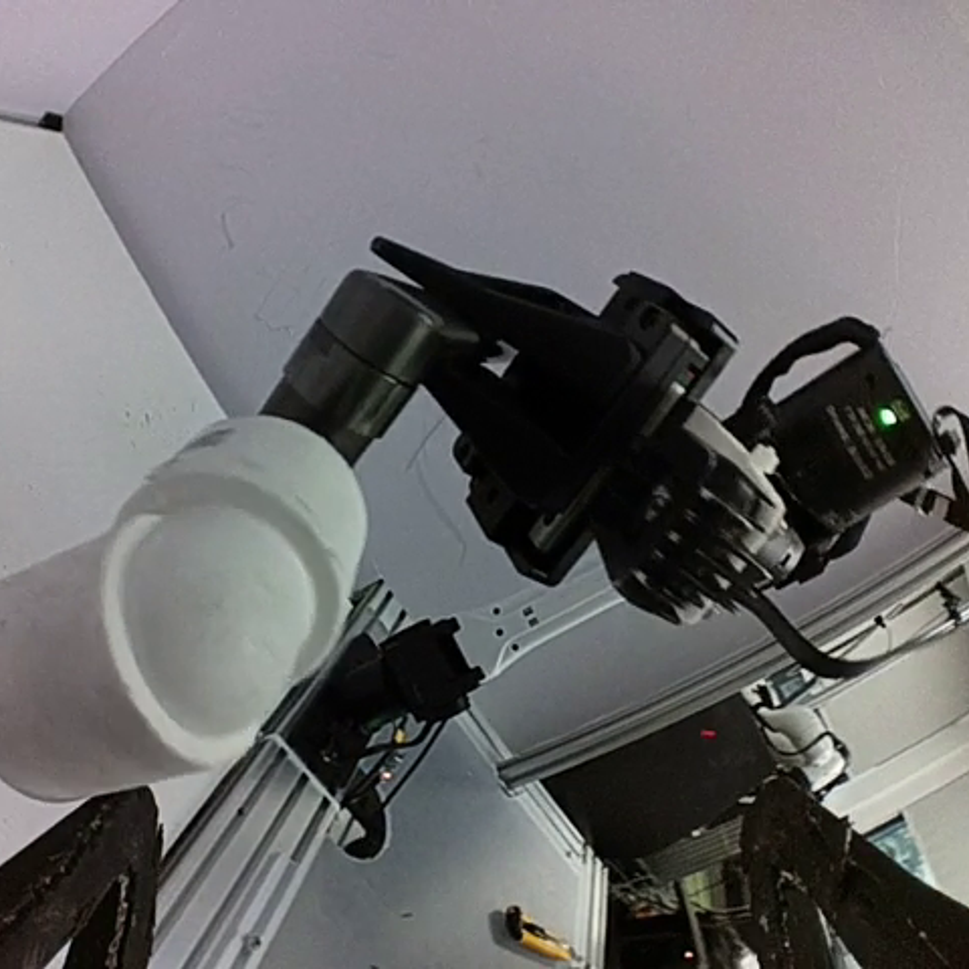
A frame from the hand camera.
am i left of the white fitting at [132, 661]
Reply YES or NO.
NO
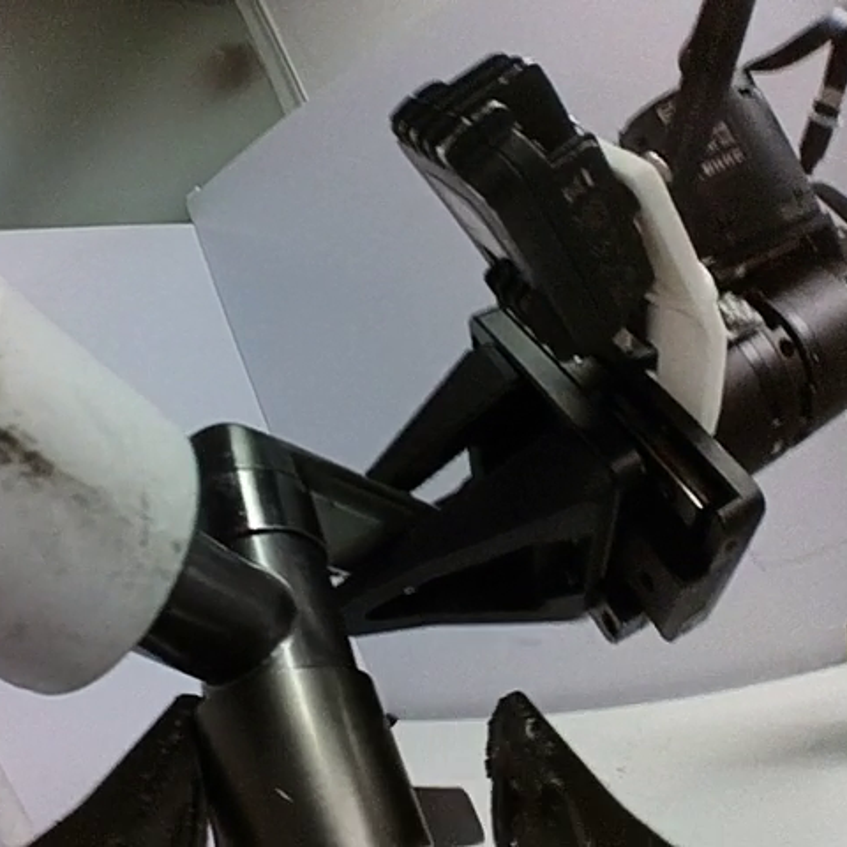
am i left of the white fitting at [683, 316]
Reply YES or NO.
YES
